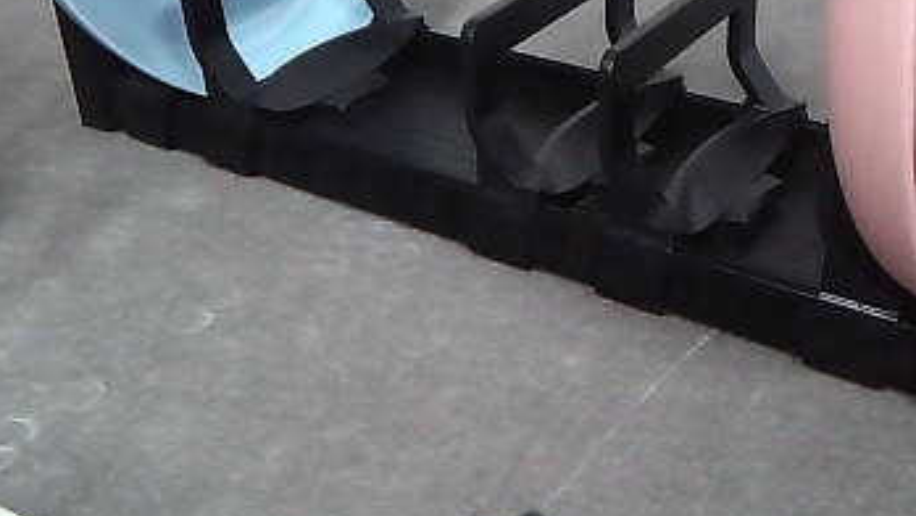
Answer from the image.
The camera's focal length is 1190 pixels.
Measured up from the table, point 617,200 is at 3.0 cm.
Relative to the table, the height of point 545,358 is 0.0 cm.
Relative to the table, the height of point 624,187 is 3.4 cm.
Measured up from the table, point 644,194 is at 3.1 cm.
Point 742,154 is 2.1 cm above the table.
